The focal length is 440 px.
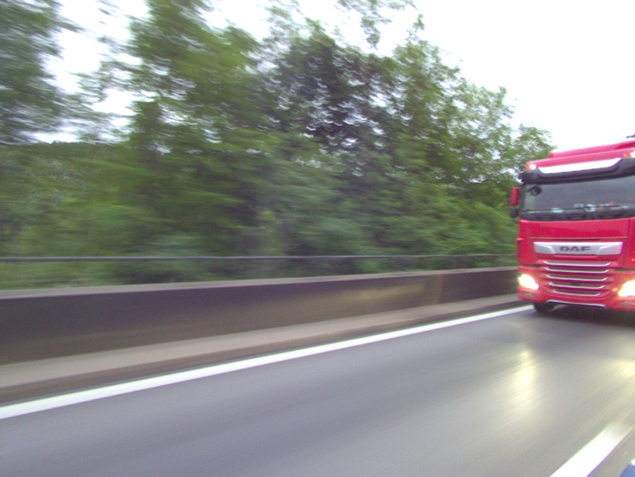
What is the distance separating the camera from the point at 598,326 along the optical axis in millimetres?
8868

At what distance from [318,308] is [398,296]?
234 cm

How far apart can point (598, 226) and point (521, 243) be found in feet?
4.93

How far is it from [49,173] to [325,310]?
2817 centimetres

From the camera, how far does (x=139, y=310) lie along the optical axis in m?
5.53

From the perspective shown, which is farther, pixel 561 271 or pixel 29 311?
pixel 561 271

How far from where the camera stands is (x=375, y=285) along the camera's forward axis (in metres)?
8.86

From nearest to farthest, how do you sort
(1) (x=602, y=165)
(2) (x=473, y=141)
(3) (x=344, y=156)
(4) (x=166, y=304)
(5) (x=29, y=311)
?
(5) (x=29, y=311) → (4) (x=166, y=304) → (1) (x=602, y=165) → (3) (x=344, y=156) → (2) (x=473, y=141)

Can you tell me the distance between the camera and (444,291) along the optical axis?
10.7m

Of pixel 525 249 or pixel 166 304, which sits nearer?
pixel 166 304

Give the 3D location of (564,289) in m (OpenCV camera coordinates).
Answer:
(5.20, 1.04, 9.78)

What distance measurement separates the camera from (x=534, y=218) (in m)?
10.2

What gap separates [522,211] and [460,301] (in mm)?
2482

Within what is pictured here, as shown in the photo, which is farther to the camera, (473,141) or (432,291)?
(473,141)

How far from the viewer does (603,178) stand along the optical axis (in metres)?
9.49

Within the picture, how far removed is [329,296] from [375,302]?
1353mm

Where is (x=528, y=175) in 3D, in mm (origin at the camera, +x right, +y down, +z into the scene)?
(4739, -1358, 10410)

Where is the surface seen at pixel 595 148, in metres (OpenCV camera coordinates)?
(5.75, -1.79, 9.67)

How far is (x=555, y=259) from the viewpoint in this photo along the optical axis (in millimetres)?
9837

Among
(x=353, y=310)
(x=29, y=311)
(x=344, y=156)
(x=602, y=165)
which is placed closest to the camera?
(x=29, y=311)

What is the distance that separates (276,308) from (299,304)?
1.63 feet

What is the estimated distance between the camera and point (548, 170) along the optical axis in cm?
999

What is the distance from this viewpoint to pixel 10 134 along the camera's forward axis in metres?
21.2
